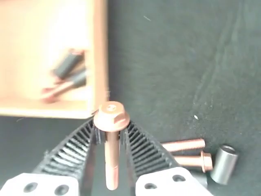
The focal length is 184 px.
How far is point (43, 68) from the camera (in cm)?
24.4
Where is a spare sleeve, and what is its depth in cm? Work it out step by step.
Location: (224, 164)
Opposite edges: (217, 182), (230, 147)
Size in the image = √((230 - 217)² + (182 - 147)²) = 37 px
True size ≈ 4.1 cm
Depth = focal length · true size / size in the image = 184 · 4.1 / 37 = 20.4 cm
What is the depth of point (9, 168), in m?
0.32
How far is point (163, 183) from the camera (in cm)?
7.5
